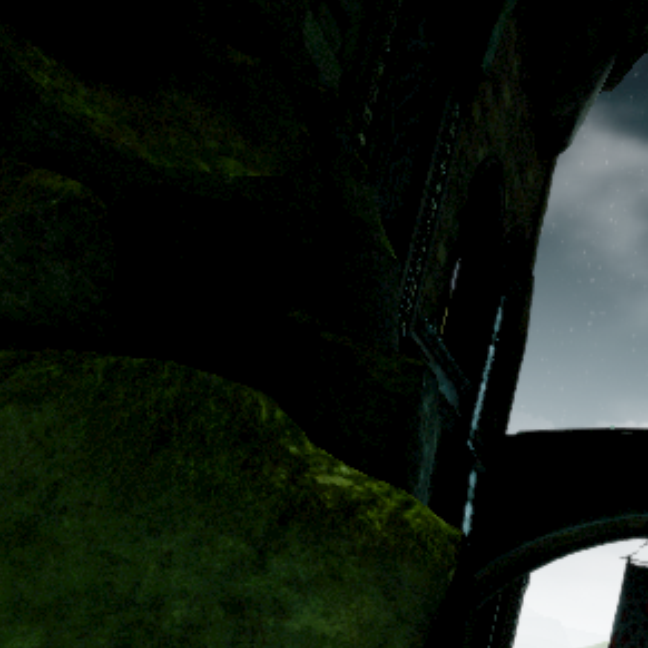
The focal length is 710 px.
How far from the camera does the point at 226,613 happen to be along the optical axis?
223 cm

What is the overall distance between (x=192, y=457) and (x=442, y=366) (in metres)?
13.7

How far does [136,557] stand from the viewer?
2.28 m

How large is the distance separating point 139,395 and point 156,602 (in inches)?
38.1

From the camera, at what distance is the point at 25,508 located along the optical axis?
2306 millimetres

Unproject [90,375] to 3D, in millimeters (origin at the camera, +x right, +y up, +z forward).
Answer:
(-987, -201, 2880)

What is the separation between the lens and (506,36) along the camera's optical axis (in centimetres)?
1839

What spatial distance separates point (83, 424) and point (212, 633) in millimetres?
981

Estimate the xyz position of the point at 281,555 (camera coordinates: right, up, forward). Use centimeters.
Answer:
(-15, -80, 239)

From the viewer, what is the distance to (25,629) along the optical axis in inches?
79.1

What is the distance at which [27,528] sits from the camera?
7.39ft

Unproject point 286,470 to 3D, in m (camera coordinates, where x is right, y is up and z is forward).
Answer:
(-0.16, -0.57, 2.76)

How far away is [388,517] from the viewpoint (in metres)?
2.65

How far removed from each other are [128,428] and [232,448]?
1.39ft

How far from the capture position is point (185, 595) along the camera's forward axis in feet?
7.33

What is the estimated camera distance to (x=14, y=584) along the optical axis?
6.88 ft
